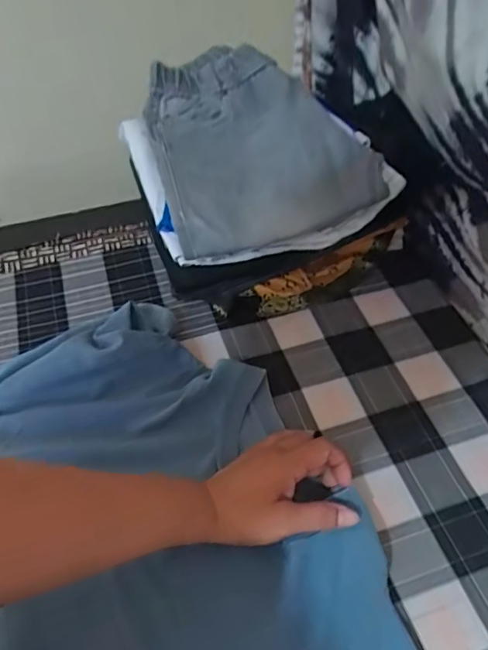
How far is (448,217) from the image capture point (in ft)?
2.00

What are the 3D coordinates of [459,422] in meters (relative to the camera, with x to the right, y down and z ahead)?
(0.210, 0.095, 0.497)

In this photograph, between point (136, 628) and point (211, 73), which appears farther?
point (211, 73)

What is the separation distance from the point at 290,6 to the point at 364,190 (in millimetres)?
551

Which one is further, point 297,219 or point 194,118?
point 194,118

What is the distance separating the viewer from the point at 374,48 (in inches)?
26.37

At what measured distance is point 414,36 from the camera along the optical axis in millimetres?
528

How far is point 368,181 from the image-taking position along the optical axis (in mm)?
495

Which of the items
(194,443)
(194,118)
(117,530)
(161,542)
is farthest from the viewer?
(194,118)

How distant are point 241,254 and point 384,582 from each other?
1.031ft

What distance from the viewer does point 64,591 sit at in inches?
14.78

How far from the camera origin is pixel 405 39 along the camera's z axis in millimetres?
556

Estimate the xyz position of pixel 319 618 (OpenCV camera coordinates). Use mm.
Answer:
(55, 214, 372)

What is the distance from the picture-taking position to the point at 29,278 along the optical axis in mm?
619

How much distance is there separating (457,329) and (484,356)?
0.140 feet

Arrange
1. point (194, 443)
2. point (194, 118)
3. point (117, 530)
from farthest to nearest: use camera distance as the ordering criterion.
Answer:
point (194, 118) → point (194, 443) → point (117, 530)

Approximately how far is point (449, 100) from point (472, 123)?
0.04 m

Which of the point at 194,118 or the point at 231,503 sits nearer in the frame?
the point at 231,503

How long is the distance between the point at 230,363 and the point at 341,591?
220 mm

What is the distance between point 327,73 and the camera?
0.77 meters

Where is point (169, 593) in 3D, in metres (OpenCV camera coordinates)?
(-0.056, 0.199, 0.379)

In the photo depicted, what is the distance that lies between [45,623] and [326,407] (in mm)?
295

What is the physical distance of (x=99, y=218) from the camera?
2.279ft
